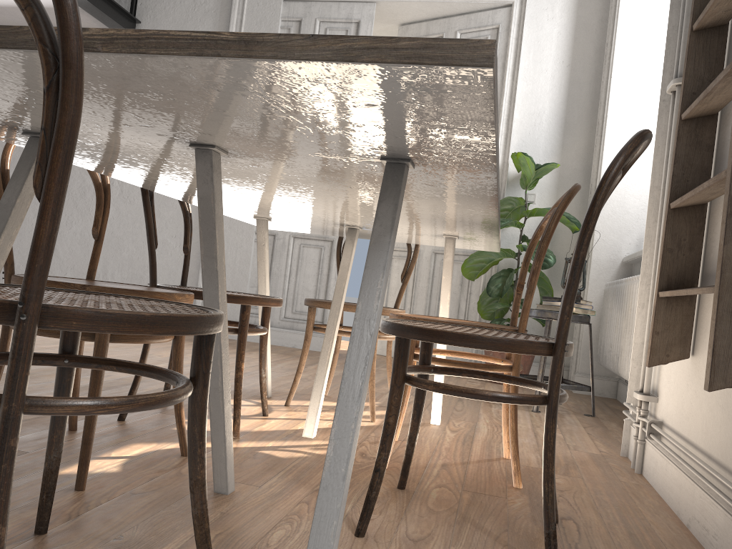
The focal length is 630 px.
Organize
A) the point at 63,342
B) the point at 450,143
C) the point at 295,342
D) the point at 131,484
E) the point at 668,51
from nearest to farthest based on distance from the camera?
the point at 450,143
the point at 63,342
the point at 131,484
the point at 668,51
the point at 295,342

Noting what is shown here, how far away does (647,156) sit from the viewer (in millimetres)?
4225

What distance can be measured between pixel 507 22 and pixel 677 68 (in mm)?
2858

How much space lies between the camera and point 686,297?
1.82 metres

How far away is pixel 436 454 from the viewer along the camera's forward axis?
2.10 m

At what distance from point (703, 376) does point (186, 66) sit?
156cm

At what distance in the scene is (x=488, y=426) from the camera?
8.86 feet

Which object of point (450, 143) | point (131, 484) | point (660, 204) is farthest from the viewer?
point (660, 204)

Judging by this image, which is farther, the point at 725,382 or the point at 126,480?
the point at 126,480

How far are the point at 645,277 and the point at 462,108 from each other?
1898mm

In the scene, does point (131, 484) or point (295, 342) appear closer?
point (131, 484)

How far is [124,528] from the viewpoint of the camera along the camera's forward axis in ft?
4.01

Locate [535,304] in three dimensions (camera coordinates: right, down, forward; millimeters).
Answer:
(1250, 179, 4688)

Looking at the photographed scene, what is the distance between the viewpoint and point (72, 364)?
3.58 feet

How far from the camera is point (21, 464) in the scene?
1521 millimetres

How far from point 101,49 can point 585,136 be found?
444 cm

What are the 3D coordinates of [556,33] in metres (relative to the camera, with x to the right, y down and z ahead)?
(1.42, -1.84, 4.74)

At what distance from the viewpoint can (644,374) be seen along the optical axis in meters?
2.23

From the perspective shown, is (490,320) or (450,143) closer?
(450,143)

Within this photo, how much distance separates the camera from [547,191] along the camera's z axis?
4.70m

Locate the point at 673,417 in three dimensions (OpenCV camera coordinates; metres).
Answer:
(0.94, 0.42, 1.94)

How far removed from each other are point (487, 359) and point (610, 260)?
245cm

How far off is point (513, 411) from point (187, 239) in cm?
133
